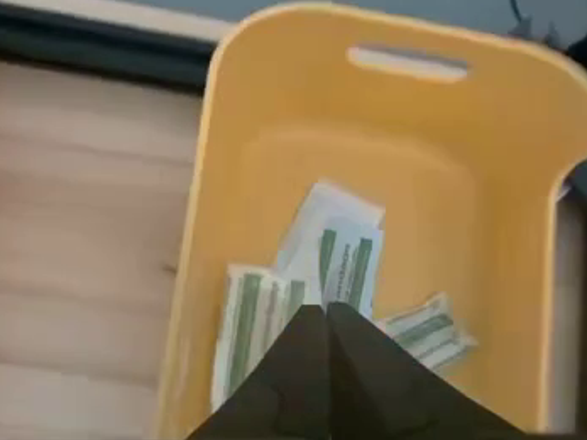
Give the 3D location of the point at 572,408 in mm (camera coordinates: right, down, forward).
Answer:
(130, 88, 256)

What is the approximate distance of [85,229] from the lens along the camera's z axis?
0.237 meters

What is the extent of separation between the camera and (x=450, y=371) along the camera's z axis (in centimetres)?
24.1

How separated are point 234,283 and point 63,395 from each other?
85 millimetres

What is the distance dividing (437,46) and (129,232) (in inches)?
5.79

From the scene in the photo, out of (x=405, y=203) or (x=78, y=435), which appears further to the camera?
(x=405, y=203)

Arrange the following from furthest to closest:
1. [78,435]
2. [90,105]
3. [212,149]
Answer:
[90,105]
[78,435]
[212,149]

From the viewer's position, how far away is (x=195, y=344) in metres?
0.223

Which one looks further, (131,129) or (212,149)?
(131,129)

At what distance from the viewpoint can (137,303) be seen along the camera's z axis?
9.24 inches

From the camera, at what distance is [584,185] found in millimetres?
256

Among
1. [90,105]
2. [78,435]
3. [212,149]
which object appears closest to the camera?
[212,149]

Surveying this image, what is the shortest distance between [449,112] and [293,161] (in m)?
0.071

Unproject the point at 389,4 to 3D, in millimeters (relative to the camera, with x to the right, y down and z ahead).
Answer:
(213, -480, 1238)

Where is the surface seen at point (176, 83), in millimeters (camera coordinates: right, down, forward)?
(-54, -63, 253)

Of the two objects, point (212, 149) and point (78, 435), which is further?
point (78, 435)

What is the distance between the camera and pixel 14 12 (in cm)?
23.1

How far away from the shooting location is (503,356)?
0.225 m

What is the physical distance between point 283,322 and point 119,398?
0.251ft

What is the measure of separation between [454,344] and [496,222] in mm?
57

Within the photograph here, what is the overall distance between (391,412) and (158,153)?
0.204 meters

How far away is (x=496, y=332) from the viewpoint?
0.759ft

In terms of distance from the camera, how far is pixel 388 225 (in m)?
0.256
